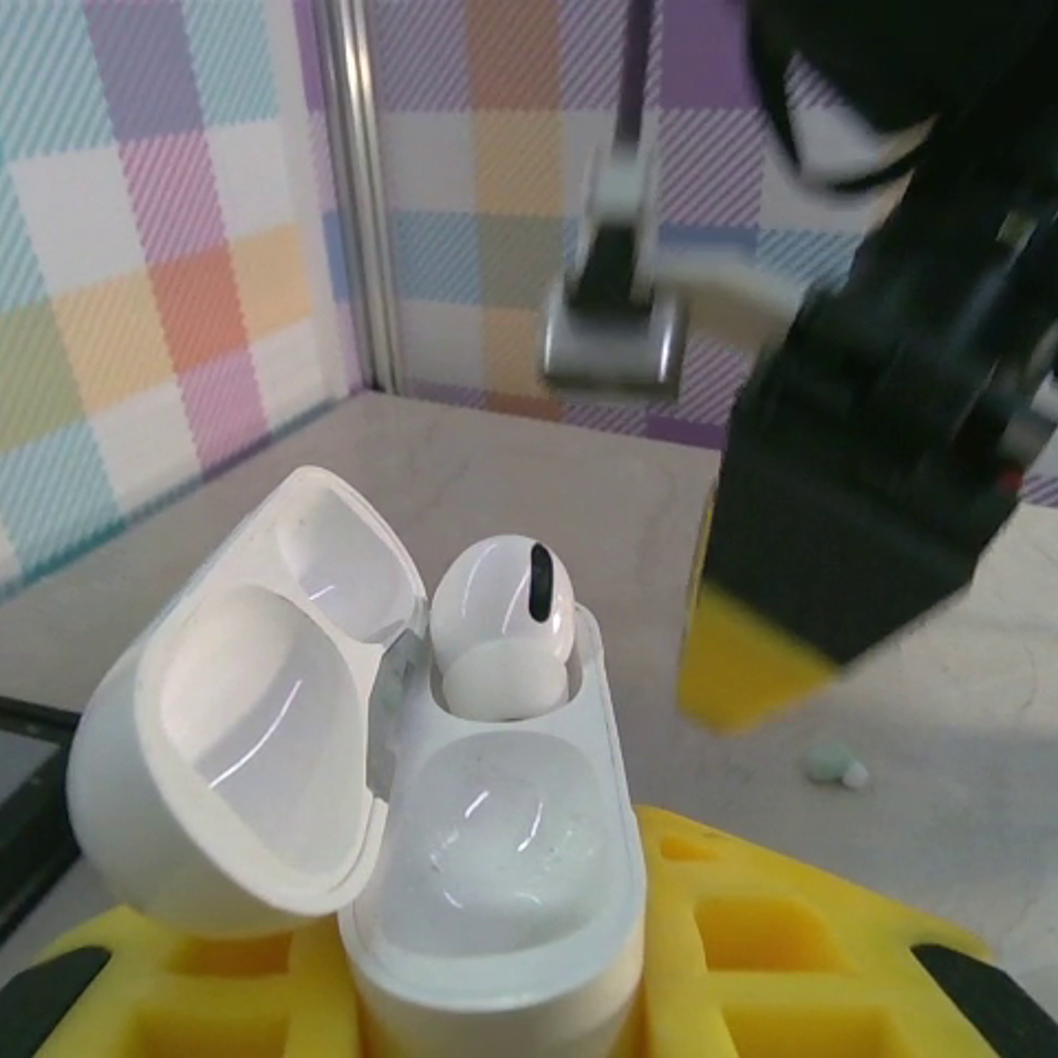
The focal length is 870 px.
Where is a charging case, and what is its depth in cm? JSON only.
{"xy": [276, 776], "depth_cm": 6.0}
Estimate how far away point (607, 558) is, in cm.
57.8
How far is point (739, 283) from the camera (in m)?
0.218
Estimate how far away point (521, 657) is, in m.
0.081
